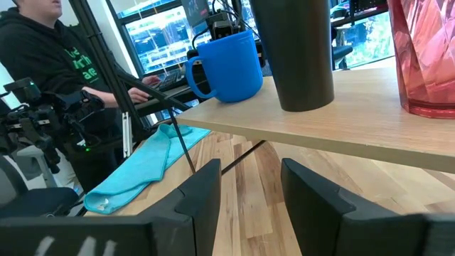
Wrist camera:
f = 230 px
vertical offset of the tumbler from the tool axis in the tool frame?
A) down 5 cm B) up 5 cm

B) up 5 cm

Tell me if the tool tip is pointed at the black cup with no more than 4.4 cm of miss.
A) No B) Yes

A) No

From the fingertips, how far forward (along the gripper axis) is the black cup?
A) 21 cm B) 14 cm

B) 14 cm

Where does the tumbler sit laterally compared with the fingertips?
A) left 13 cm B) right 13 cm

B) right 13 cm

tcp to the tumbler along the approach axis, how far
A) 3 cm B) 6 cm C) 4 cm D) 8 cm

D) 8 cm

